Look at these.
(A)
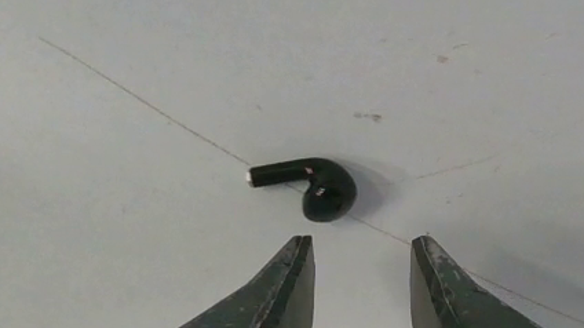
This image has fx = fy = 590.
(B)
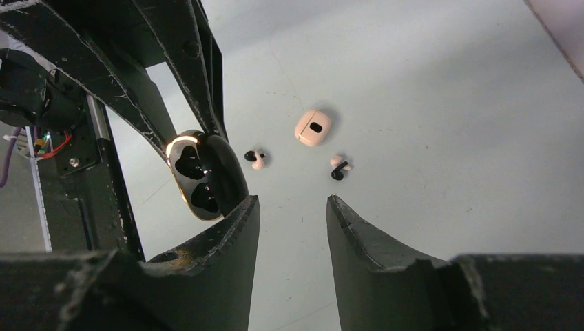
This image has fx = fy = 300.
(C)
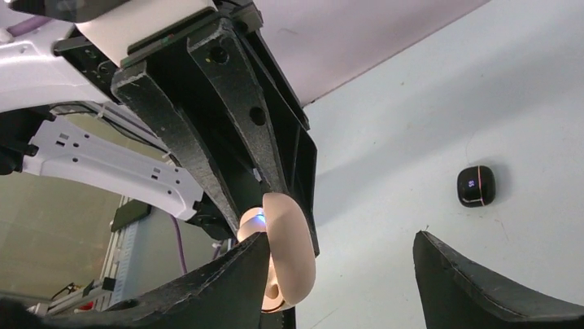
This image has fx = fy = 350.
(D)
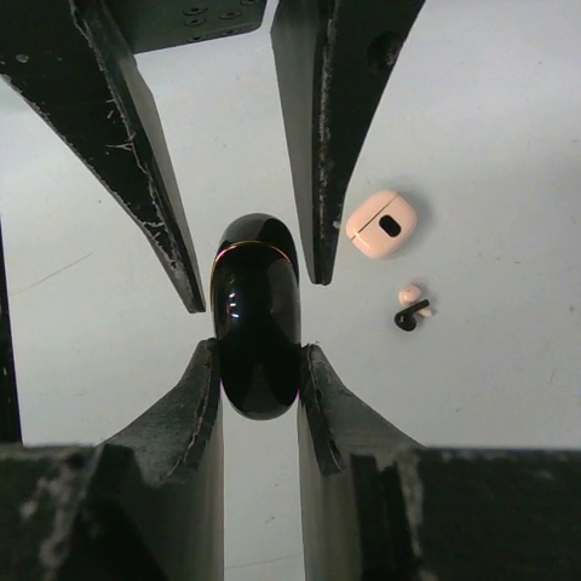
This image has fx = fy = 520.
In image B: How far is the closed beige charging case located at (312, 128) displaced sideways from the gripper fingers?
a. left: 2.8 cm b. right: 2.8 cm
b
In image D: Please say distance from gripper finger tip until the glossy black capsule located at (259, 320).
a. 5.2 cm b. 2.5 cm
b
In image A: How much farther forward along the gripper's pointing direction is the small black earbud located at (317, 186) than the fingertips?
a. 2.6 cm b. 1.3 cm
a
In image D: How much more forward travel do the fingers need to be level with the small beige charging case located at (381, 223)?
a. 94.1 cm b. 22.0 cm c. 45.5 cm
b
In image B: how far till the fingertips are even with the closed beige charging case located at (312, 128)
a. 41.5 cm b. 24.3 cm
b
